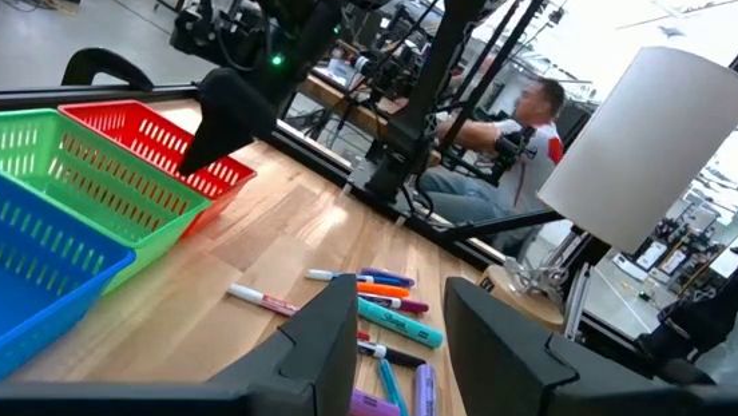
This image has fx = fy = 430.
> hey which is further back, the spot at pixel (570, 256) or the spot at pixel (169, 177)
Options: the spot at pixel (169, 177) | the spot at pixel (570, 256)
the spot at pixel (570, 256)
> Please tell me the depth of the spot at pixel (213, 76) as seen from the camera.
Options: 593 mm | 320 mm | 2027 mm | 1096 mm
320 mm
> Guess how far the spot at pixel (587, 48) is from the lens.
Options: 1959 mm | 4202 mm
4202 mm
> So how far away from us is the spot at pixel (302, 137) in this picture?
Options: 839 mm | 1261 mm
839 mm
> What is the direct line distance between the spot at pixel (301, 228) and the spot at pixel (570, 256)?
Options: 434 mm | 92 mm | 199 mm | 943 mm
434 mm
> Is the gap between the camera and the spot at pixel (301, 228) smaller than 700 mm?
Options: No | Yes
Yes
> Tell me how far into the scene the spot at pixel (600, 224) sits, measured from the camera.
Options: 1207 mm | 584 mm | 282 mm | 137 mm
584 mm
